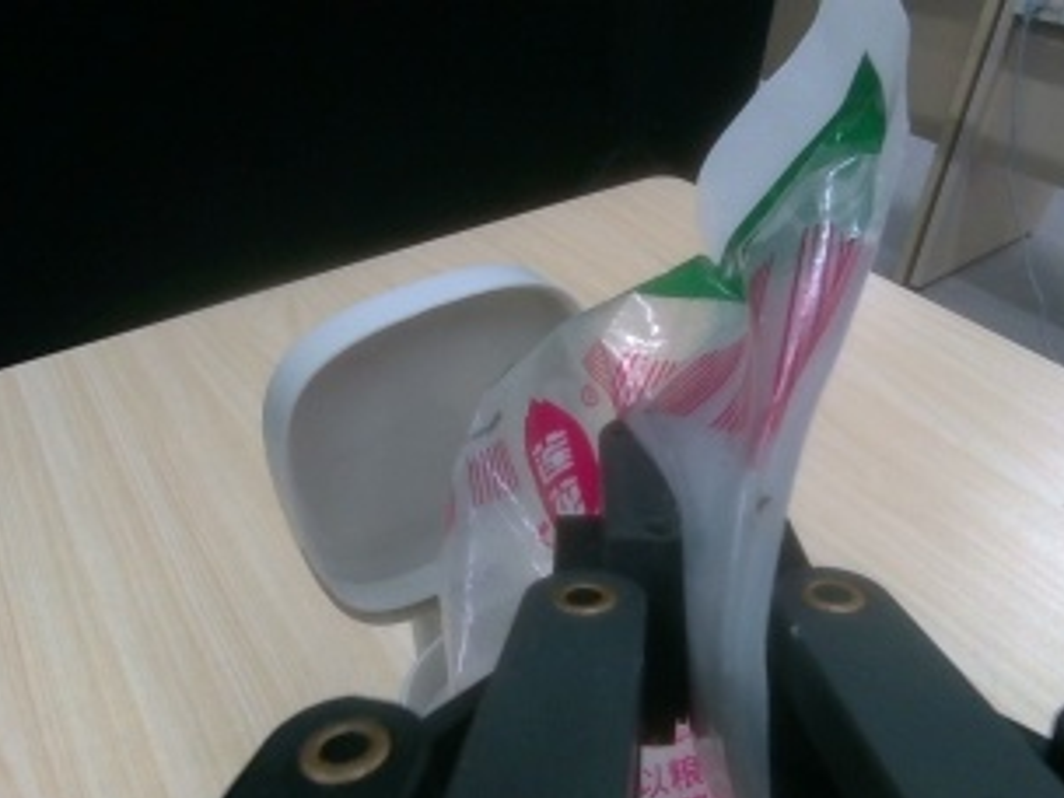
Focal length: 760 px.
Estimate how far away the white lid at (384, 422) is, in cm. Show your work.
Real size ≈ 6.9 cm
Edges: (313, 568), (460, 270)
Size in pixels = √((460 − 313)² + (568 − 270)²) = 332 px
Distance = focal length × real size / size in pixels = 760 × 6.9 / 332 = 15.8 cm
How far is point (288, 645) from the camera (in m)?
0.29
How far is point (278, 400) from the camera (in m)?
0.14
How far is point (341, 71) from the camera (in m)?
0.53
